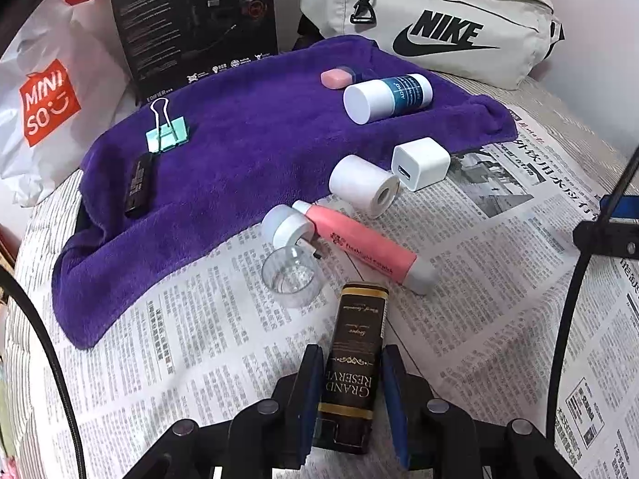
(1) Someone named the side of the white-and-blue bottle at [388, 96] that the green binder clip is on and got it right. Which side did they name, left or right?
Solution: left
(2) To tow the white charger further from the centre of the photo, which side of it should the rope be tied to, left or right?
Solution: right
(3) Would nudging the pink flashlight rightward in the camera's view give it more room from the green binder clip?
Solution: yes
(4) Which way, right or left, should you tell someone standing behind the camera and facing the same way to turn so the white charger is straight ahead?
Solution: right
